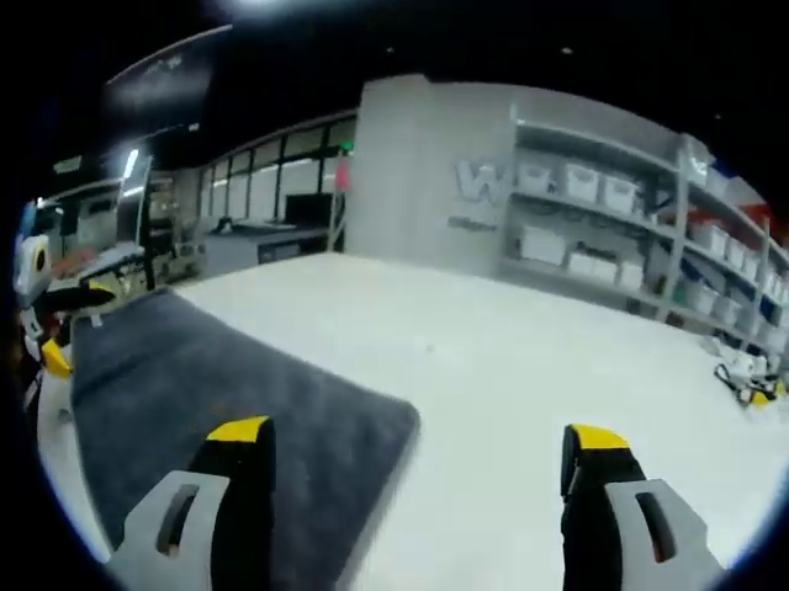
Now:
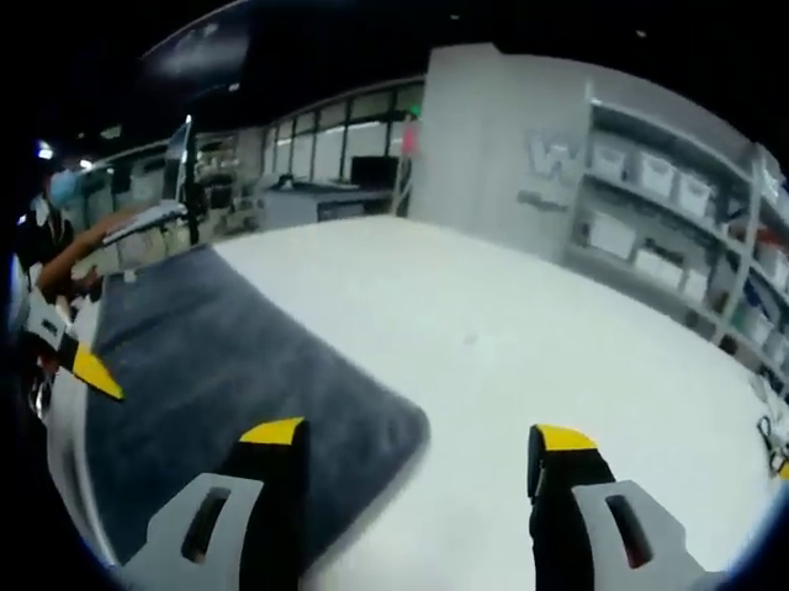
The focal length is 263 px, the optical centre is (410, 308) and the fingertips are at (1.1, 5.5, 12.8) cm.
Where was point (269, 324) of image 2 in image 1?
[256, 354]
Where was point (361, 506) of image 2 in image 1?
[375, 495]
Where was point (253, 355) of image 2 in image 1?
[248, 382]
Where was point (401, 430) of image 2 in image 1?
[396, 421]
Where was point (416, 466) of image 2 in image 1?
[415, 447]
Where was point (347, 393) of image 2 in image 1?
[342, 401]
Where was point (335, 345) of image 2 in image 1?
[318, 364]
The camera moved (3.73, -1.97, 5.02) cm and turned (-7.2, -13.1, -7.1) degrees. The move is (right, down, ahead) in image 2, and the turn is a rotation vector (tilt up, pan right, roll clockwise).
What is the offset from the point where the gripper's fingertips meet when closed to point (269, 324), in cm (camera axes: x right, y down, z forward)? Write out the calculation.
Match in image 1: (256, 354)
Lens distortion: too large to triangulate
Depth by eye ≈ 29.4 cm
Right of the camera ≈ -17.5 cm
Down from the camera ≈ 2.0 cm
From the fingertips = (right, down, depth) - fingertips = (-17.5, 2.0, 29.4) - (1.1, 5.5, 12.8) = (-18.6, -3.5, 16.6) cm
Would closing now pinch that exact spot? no
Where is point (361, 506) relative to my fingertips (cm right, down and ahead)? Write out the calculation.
Match in image 1: (375, 495)
Lens distortion: too large to triangulate
Depth by eye ≈ 13.5 cm
Right of the camera ≈ -3.2 cm
Down from the camera ≈ 13.1 cm
From the fingertips = (right, down, depth) - fingertips = (-3.2, 13.1, 13.5) - (1.1, 5.5, 12.8) = (-4.3, 7.6, 0.7) cm
Would closing now pinch that exact spot? no
